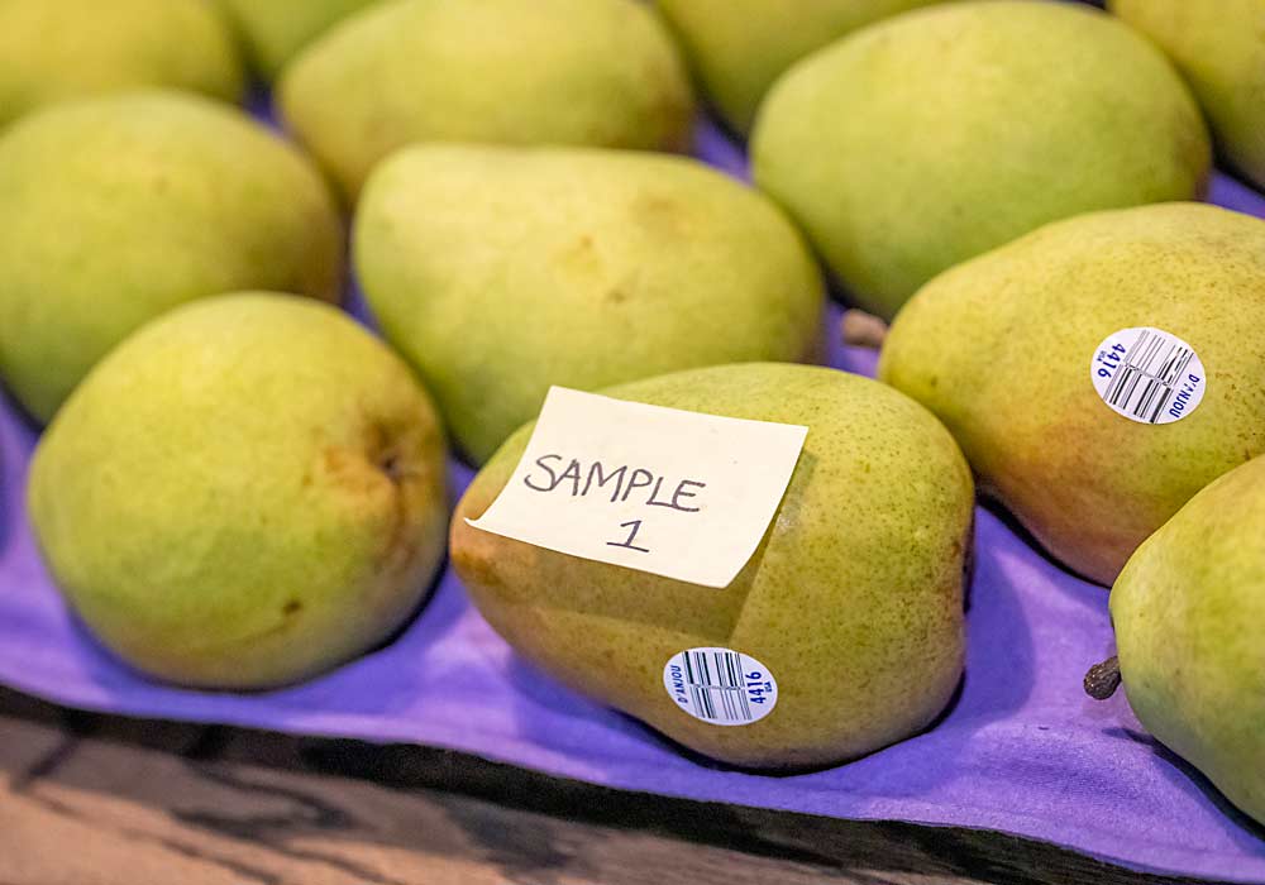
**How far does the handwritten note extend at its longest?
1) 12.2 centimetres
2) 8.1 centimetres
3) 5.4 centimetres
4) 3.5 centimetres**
3

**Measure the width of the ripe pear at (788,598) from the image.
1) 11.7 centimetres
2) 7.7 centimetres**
2

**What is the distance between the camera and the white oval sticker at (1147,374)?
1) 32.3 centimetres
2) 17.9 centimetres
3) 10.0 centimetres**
1

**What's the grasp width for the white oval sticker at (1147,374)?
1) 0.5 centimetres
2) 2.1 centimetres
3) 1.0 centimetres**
2

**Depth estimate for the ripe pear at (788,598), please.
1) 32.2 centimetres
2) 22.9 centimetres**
1

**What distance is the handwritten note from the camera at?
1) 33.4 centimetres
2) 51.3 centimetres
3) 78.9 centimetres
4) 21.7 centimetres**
1

